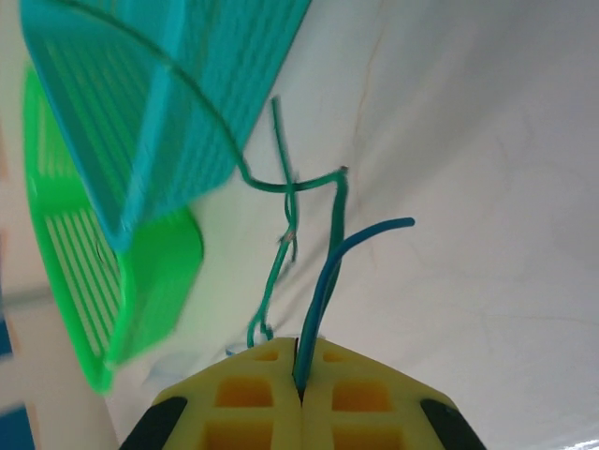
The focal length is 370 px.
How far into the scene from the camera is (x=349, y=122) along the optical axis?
0.235 meters

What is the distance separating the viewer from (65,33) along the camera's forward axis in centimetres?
41.8

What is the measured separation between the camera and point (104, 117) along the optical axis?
362mm

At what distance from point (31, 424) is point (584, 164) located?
993 millimetres

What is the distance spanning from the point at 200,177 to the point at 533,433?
264mm

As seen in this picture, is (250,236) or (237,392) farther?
(250,236)

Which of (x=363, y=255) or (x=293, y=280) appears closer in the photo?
(x=363, y=255)

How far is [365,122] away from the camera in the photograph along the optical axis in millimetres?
226

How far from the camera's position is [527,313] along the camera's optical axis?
0.176m

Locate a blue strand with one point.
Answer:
[323, 281]

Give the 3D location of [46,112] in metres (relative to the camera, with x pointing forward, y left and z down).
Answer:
(0.490, 0.339, -0.152)

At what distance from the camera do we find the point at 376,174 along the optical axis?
226 mm

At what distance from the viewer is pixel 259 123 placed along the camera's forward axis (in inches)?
11.70

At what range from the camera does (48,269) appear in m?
0.516

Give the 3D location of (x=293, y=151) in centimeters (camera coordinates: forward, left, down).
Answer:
(27.4, 0.3, -5.5)

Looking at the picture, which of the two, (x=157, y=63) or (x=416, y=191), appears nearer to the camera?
(x=157, y=63)

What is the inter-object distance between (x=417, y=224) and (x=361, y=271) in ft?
0.174

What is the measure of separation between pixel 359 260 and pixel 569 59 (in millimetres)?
149
